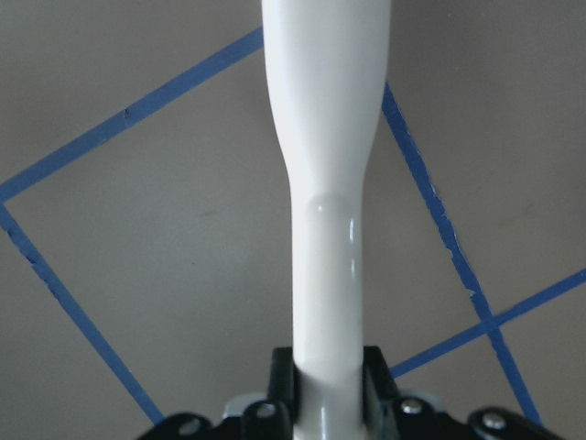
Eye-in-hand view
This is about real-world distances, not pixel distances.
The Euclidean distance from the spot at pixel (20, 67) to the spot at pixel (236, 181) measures 0.136 m.
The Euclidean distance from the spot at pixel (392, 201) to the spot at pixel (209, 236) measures 0.118 m.
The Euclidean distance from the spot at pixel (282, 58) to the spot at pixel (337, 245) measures 0.070 m.
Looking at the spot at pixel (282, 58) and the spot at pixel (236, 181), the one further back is the spot at pixel (236, 181).
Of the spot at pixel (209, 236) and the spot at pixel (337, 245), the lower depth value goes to the spot at pixel (337, 245).
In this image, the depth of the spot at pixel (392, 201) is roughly 0.269 m.
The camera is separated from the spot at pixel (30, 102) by 0.242 m.
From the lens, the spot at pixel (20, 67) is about 0.236 m away.
